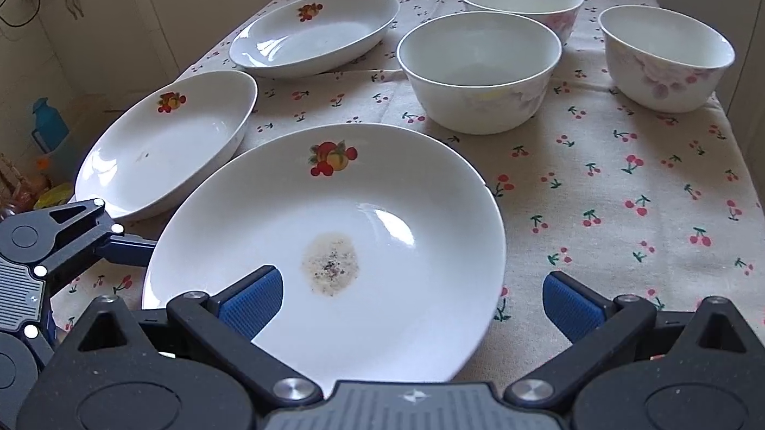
### Quick one: is the brown stain under 0.04 meters wide?
yes

### Estimate the distance that separates the brown stain at (x=346, y=240) and the cherry-print tablecloth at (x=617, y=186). Use metres.
0.159 meters

